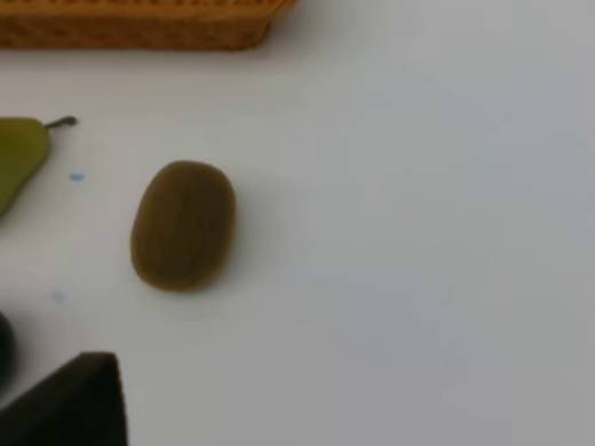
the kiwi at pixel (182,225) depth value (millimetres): 391
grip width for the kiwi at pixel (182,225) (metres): 0.057
